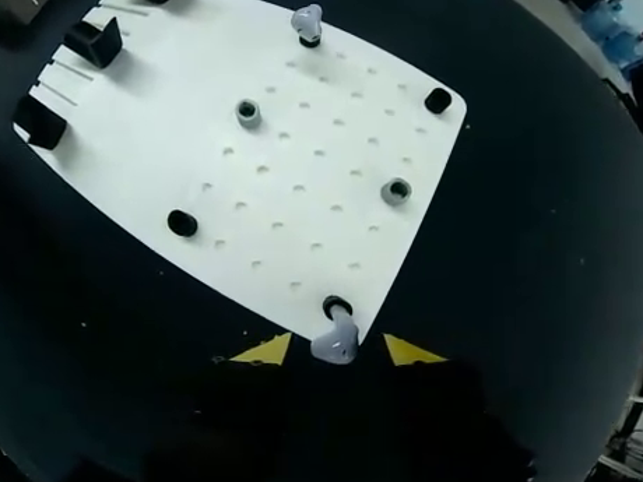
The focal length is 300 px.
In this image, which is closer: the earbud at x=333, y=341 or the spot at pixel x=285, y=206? Looks like the earbud at x=333, y=341.
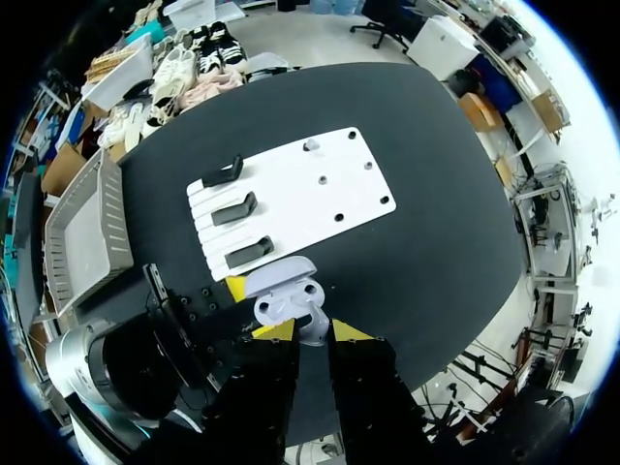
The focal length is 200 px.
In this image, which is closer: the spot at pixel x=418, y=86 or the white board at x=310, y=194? Looks like the white board at x=310, y=194.
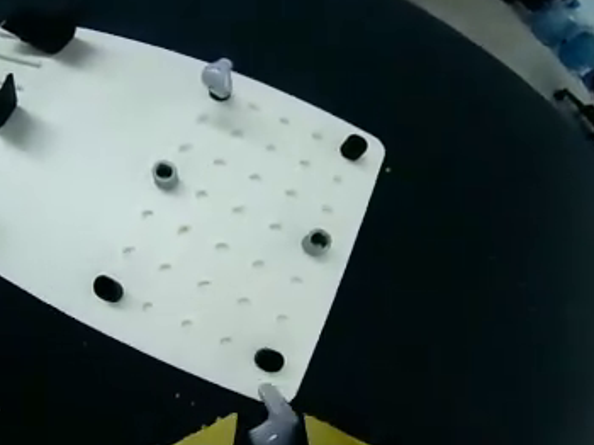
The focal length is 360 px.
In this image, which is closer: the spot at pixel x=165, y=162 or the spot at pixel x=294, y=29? Looks like the spot at pixel x=165, y=162.
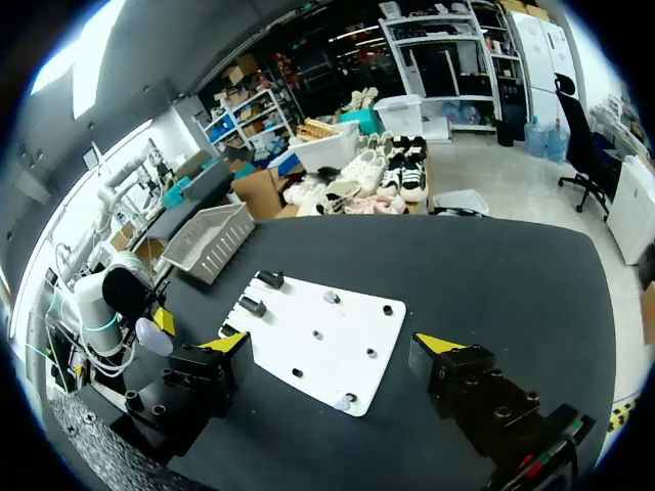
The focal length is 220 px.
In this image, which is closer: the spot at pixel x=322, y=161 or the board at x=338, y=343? Looks like the board at x=338, y=343.
